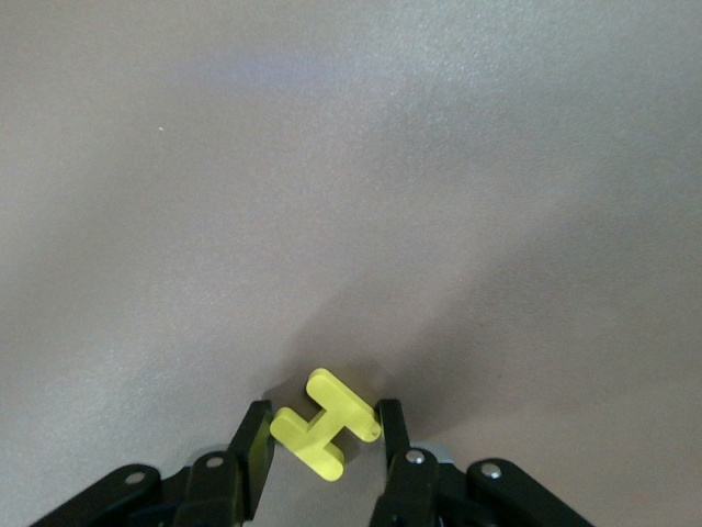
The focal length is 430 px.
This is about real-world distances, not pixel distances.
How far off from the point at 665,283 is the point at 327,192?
122 millimetres

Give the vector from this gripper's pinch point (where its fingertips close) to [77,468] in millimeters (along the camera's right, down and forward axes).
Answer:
(-100, 22, 5)

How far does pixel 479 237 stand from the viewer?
14.9 cm

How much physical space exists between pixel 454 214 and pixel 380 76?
0.054 m

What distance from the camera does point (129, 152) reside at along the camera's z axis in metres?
0.153

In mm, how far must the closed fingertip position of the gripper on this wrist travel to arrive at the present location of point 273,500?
38

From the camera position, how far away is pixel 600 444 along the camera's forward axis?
0.506ft

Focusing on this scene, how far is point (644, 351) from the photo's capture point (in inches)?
5.89

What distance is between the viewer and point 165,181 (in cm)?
15.4

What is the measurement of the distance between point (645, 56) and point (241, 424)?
0.179 metres

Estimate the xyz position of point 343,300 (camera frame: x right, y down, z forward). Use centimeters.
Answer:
(-0.3, 1.3, 15.4)

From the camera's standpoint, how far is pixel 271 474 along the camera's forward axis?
16.4 cm

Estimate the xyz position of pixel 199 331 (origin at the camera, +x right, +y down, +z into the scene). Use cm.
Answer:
(-5.8, 2.5, 15.9)

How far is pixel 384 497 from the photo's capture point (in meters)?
0.092

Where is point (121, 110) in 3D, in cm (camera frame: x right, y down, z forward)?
(-8.4, -5.6, 15.2)

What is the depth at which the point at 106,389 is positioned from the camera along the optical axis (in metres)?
0.164

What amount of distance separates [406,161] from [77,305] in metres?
0.135

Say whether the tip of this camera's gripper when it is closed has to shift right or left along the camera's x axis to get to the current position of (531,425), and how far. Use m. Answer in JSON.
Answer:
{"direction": "right", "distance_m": 0.076}

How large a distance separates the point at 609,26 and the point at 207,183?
5.75 inches

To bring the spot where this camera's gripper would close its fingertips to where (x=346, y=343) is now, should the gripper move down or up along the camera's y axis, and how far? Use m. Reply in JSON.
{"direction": "up", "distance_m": 0.031}

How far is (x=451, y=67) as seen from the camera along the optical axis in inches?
5.63

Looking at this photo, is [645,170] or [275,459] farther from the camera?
[275,459]

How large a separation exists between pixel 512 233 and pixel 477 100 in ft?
0.154
